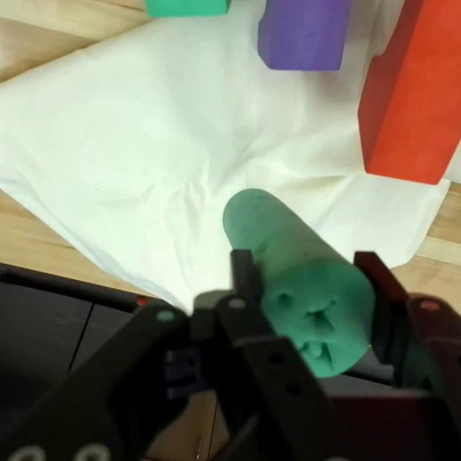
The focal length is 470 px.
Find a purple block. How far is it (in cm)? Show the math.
Location: (302, 26)
Opposite edges: (258, 35), (346, 35)
Span in pixels = 346 - 258 = 88 px
Actual span ≈ 4.3 cm
Distance from the camera = focal length × actual span / span in pixels = 470 × 4.3 / 88 = 23.0 cm
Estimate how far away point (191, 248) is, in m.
0.369
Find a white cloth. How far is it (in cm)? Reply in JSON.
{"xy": [154, 123], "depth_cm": 31.3}
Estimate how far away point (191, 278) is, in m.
0.387
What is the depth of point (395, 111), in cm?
20.8
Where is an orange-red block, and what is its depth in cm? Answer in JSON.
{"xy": [428, 75], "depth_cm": 19.6}
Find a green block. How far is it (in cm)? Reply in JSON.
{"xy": [319, 293], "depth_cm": 14.4}
